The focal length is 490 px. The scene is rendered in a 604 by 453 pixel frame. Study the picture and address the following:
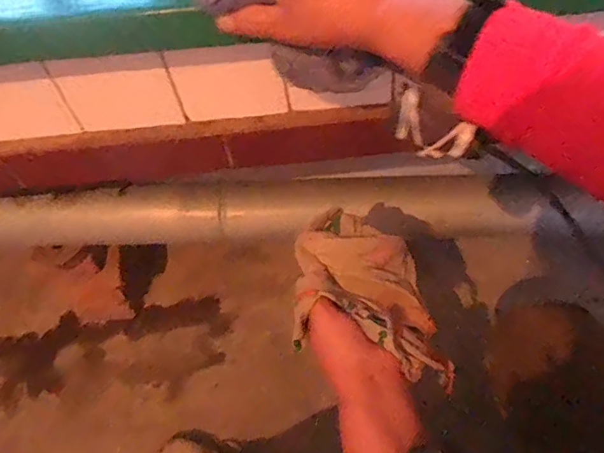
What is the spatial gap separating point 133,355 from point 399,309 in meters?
0.709

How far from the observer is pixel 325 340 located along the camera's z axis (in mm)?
409

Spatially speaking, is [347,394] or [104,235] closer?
[347,394]

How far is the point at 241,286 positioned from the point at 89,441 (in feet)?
1.310

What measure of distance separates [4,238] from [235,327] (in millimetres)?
420

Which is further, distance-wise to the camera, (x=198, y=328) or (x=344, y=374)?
(x=198, y=328)

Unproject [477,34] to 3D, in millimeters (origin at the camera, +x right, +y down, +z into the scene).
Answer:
(108, -117, 297)

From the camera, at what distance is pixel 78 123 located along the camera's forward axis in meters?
0.527

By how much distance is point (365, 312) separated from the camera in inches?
16.31

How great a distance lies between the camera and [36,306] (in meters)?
1.060

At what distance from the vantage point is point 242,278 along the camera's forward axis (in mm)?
1010

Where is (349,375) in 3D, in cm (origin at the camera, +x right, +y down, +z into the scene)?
(3.8, 12.0, 39.7)

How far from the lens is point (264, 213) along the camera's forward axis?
2.384ft

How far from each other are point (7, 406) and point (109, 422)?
0.176 m

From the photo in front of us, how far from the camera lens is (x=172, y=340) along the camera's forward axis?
99.1 centimetres

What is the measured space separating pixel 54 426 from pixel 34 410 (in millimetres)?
47

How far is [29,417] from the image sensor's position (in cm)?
91.1

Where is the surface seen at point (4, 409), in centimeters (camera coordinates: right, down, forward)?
(-52.5, 32.4, 91.1)

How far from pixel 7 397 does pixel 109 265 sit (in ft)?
0.949

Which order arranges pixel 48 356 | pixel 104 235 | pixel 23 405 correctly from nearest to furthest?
1. pixel 104 235
2. pixel 23 405
3. pixel 48 356

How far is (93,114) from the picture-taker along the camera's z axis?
0.518 meters

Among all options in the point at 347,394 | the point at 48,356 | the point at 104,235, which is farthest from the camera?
the point at 48,356

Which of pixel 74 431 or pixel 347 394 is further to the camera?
pixel 74 431
